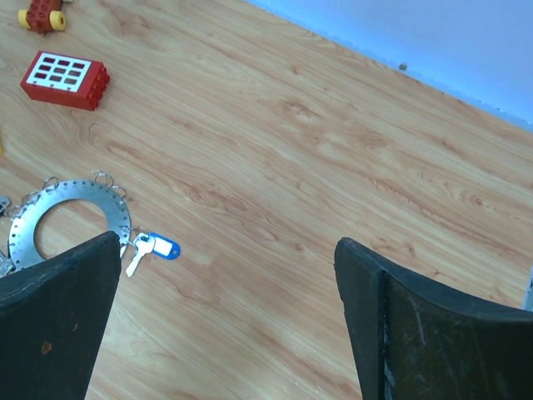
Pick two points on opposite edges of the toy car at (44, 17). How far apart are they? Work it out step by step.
Actual size ~ 6.8 cm
Endpoints: (18, 17), (65, 17)
Size in pixels = 65 - 18 = 47 px
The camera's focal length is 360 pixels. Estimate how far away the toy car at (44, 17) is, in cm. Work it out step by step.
Depth = focal length * actual size / size in pixels = 360 * 6.8 / 47 = 52.1 cm
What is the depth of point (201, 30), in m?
0.576
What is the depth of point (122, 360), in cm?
38.3
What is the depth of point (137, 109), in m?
0.511
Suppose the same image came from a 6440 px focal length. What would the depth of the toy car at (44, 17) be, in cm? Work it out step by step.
Depth = focal length * actual size / size in pixels = 6440 * 6.8 / 47 = 931.7 cm
